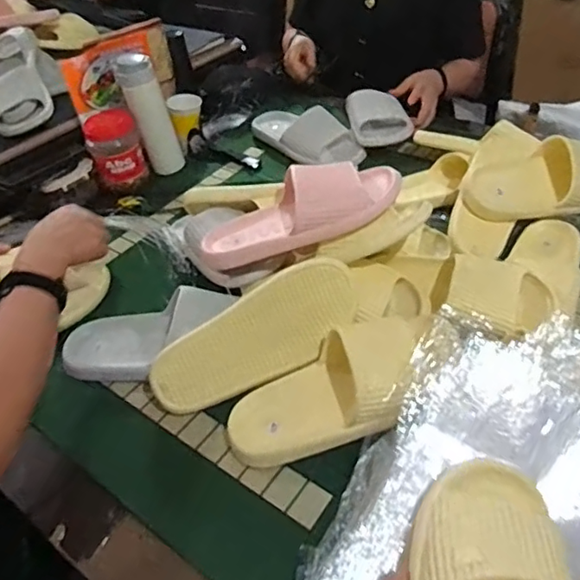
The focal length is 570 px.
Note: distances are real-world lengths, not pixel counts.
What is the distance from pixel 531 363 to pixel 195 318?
1.228 feet

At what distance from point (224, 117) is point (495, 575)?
0.960 metres

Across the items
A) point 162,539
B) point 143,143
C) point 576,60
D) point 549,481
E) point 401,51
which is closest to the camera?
point 549,481

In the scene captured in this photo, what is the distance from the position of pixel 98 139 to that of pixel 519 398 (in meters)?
0.790

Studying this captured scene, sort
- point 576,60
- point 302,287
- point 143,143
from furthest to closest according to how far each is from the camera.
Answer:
point 576,60 > point 143,143 > point 302,287

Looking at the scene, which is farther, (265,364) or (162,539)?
(265,364)

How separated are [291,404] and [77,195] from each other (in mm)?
604

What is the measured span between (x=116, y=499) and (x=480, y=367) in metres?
0.381

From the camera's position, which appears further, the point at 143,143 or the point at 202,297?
the point at 143,143

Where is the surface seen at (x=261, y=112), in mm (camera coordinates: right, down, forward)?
(-59, -370, 1149)

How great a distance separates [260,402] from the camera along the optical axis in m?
0.636

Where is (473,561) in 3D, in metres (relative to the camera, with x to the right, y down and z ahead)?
(0.127, 0.184, 0.419)

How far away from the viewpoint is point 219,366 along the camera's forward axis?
659 millimetres

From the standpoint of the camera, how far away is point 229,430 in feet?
2.054

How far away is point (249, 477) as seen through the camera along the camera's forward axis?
0.605 m

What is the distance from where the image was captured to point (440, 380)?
54.8 centimetres

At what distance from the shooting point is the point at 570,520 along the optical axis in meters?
0.505

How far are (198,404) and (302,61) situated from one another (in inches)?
30.64

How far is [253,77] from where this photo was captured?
119.5 centimetres

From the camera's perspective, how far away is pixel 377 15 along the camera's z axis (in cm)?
117.2

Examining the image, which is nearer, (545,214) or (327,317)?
(327,317)

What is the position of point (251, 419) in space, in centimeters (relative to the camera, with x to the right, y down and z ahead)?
(-4.1, 13.4, 62.8)

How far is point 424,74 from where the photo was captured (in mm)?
1047
